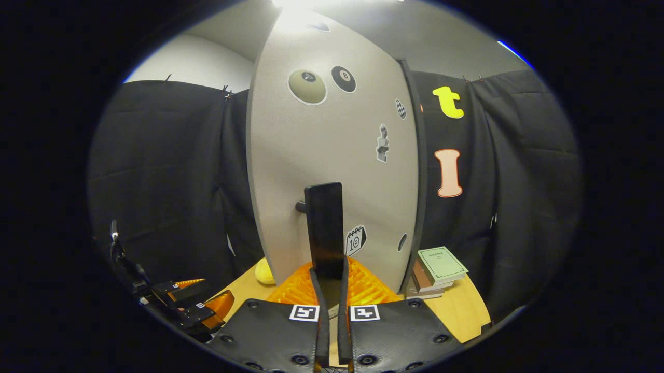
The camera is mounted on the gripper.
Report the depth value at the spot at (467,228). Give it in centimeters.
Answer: roughly 64.7 centimeters
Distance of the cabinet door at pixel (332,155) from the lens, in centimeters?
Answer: roughly 12.2 centimeters
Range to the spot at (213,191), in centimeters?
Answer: roughly 68.3 centimeters
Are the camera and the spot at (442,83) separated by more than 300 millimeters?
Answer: yes
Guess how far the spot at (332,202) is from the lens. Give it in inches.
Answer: roughly 3.9 inches
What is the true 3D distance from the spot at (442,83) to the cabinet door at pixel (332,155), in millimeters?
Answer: roughly 952 millimeters
